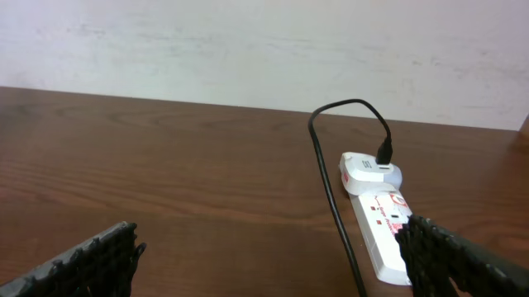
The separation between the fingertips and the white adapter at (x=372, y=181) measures 27.2 centimetres.
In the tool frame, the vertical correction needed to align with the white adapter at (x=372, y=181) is 10.4 centimetres down.
